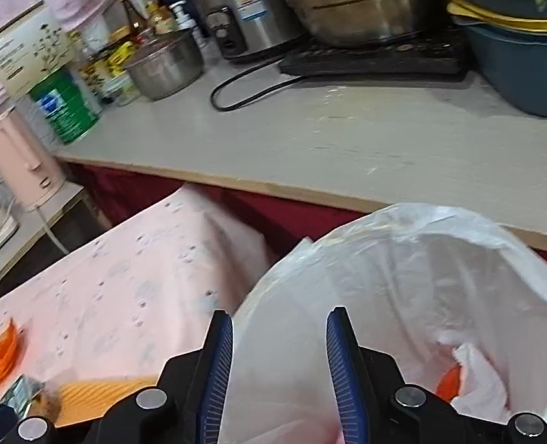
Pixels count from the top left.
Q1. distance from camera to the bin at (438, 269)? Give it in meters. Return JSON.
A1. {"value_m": 0.308}

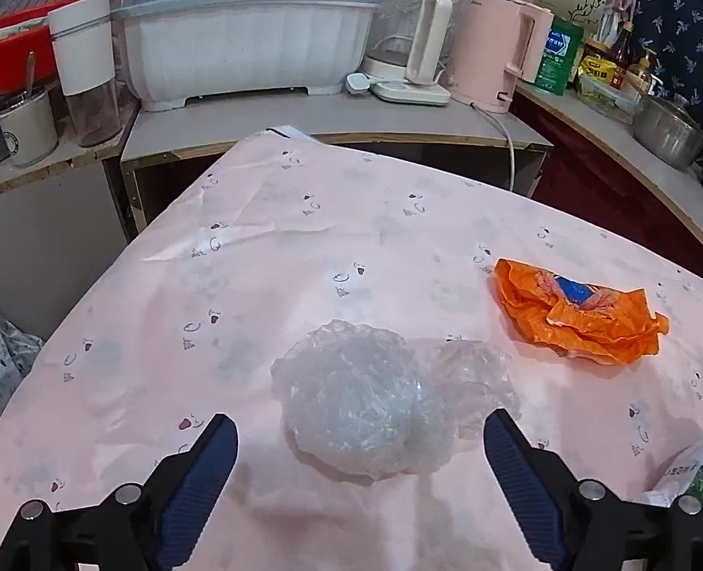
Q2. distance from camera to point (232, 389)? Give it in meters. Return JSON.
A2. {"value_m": 0.189}

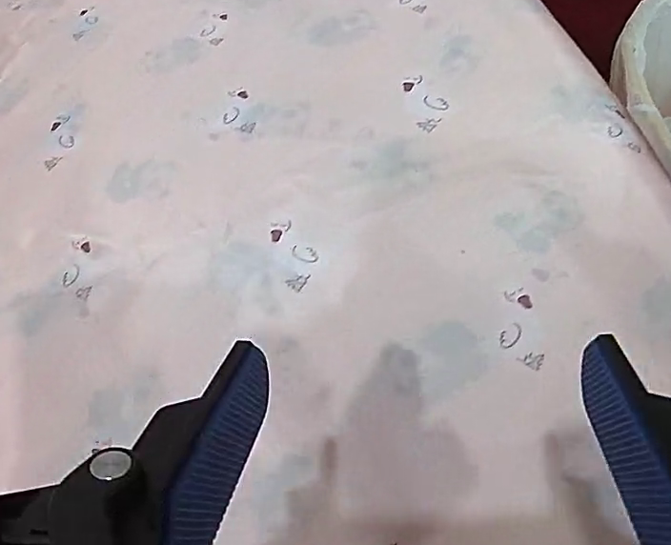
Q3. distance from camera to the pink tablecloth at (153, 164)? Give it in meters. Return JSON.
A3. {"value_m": 0.273}

